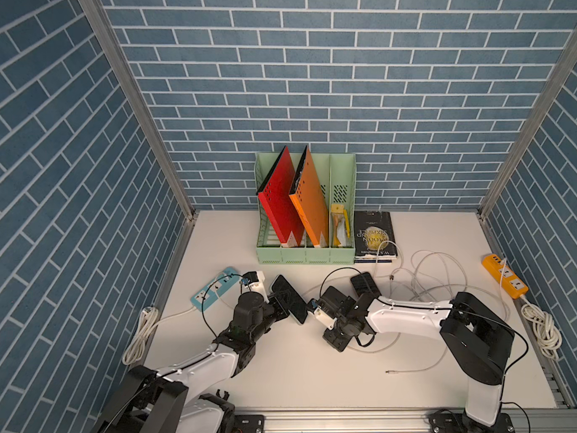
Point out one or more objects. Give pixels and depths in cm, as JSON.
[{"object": "red folder", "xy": [273, 192], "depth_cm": 88.5}, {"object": "yellow small booklet", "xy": [341, 221], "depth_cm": 115.0}, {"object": "orange folder", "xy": [305, 194], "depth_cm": 89.2}, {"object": "green plastic file organizer", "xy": [335, 173], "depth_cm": 109.0}]
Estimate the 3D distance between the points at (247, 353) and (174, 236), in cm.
70.6
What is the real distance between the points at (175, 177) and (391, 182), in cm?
79.0
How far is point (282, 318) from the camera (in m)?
0.790
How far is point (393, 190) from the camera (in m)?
1.201
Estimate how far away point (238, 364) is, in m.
0.636
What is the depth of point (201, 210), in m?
1.256
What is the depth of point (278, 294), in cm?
79.3
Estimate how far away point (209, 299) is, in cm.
95.6
